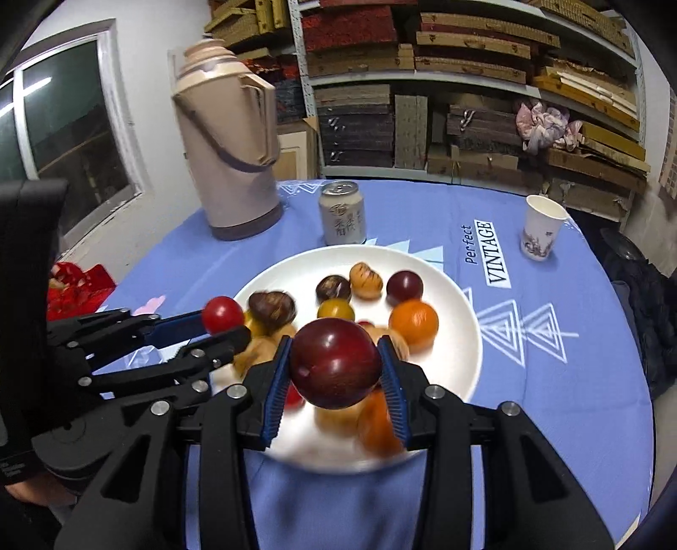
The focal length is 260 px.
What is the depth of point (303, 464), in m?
0.14
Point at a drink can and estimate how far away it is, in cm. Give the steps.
Pixel: (342, 201)
Opposite edges: (320, 214), (364, 210)
Apparent size = √((364 − 320)² + (214 − 210)²) = 44 px
Actual size ≈ 6.1 cm
Depth = focal length × actual size / apparent size = 260 × 6.1 / 44 = 36.0 cm
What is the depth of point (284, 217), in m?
0.49
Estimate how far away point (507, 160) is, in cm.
95.7
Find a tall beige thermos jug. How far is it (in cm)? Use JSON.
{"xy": [227, 113], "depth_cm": 32.8}
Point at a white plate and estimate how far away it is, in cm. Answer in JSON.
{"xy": [452, 365], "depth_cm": 20.9}
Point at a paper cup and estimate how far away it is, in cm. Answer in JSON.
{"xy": [546, 216], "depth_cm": 26.3}
